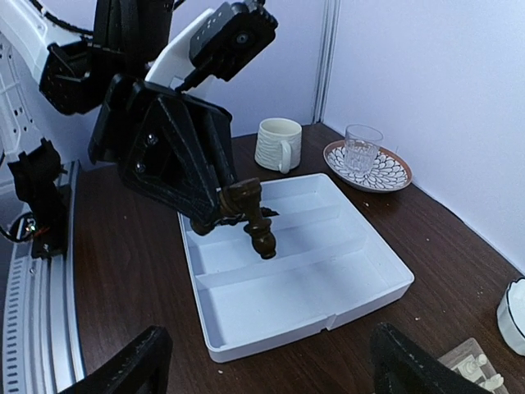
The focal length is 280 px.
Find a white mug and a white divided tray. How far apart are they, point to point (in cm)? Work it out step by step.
White mug: at (277, 151), depth ≈ 55.9 cm
White divided tray: at (334, 272), depth ≈ 38.0 cm
Offset in the image plane ≈ 21.3 cm
Depth offset = 55.9 - 38.0 = 17.9 cm
Total distance = sqrt(offset in the image plane^2 + depth offset^2) = sqrt(21.3^2 + 17.9^2) = 27.8 cm
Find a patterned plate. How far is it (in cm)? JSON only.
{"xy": [390, 174], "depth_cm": 59.8}
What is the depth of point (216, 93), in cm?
67.8
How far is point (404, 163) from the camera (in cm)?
59.5
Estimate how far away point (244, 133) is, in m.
0.793
